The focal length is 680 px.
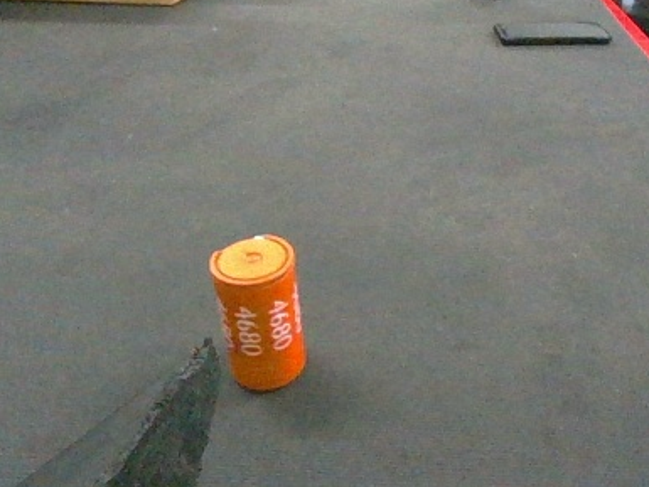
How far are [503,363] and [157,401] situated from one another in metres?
0.35

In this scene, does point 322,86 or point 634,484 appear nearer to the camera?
point 634,484

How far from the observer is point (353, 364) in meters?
0.42

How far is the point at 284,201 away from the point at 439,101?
0.29 meters

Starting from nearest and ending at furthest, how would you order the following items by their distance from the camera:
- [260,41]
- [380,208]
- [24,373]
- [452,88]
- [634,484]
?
[634,484]
[24,373]
[380,208]
[452,88]
[260,41]

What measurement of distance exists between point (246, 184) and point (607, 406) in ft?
1.23

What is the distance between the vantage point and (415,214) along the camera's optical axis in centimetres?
56.7

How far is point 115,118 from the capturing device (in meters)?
0.78

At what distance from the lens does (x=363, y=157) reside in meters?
0.67

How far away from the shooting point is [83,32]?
3.520 feet

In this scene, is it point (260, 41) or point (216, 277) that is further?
point (260, 41)

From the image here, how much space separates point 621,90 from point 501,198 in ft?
1.12

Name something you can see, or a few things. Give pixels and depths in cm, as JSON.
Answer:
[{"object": "orange cap", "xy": [260, 312], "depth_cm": 37.0}]

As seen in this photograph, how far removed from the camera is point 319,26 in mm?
1081

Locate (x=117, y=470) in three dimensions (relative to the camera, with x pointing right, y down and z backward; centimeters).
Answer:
(-2.2, 2.5, -7.9)

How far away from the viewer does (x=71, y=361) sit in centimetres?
43.8

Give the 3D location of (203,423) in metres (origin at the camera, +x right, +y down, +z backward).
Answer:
(-0.017, 0.026, -0.101)

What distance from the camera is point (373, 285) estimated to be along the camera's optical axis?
19.10 inches
